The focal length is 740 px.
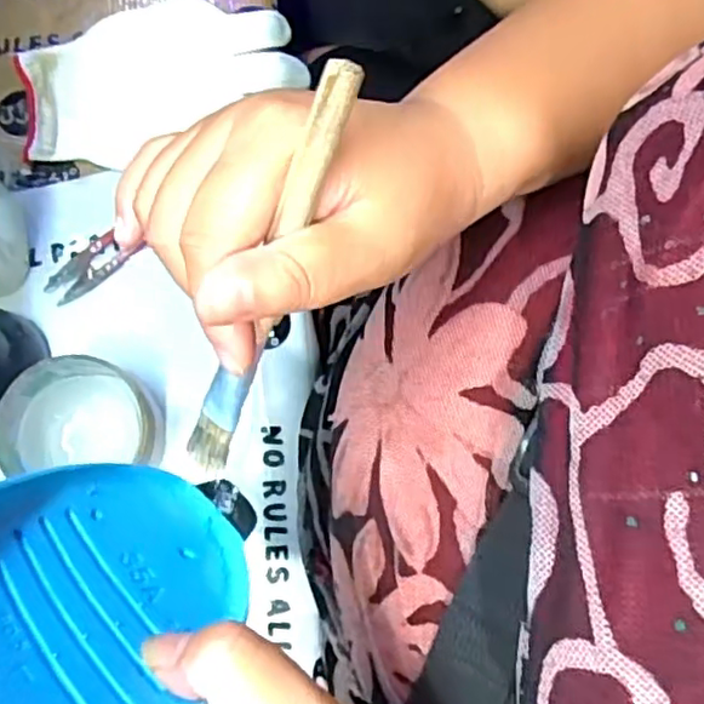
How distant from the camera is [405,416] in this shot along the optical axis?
12.26 inches

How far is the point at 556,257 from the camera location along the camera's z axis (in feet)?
0.98

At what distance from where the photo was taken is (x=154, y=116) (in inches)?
19.10

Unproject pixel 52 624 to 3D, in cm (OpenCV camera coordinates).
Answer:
(-8.3, 7.5, 20.6)

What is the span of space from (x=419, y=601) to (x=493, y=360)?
0.10 metres

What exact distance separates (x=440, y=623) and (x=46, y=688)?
0.15m

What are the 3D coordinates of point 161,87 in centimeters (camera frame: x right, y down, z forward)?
(-13.1, -18.1, 49.5)

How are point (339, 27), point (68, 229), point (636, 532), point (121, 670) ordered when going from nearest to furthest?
point (636, 532)
point (121, 670)
point (68, 229)
point (339, 27)

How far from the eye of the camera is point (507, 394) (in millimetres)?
284

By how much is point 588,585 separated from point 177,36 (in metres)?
0.45

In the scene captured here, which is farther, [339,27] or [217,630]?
[339,27]

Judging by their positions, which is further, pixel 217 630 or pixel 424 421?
pixel 424 421

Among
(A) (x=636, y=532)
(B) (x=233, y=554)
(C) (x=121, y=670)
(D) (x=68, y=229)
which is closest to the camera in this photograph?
(A) (x=636, y=532)

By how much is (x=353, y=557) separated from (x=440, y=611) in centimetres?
5.1

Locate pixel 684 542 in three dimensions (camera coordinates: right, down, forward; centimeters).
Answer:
(7.7, 4.4, 17.8)

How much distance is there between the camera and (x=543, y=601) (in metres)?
0.21

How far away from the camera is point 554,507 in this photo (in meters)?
0.22

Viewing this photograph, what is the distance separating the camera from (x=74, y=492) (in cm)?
24.5

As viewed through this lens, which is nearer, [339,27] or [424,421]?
[424,421]

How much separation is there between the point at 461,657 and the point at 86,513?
14.8cm

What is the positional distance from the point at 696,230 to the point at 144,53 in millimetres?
414

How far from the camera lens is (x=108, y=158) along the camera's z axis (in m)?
0.48

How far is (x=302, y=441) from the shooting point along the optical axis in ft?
1.50
